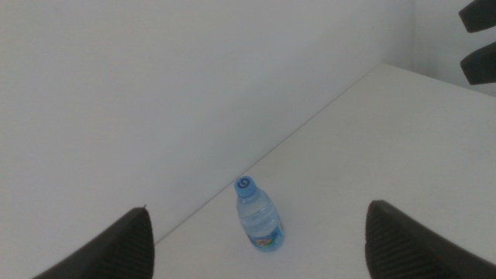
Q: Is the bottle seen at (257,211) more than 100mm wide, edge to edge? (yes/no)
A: no
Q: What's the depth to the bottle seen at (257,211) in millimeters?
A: 545mm
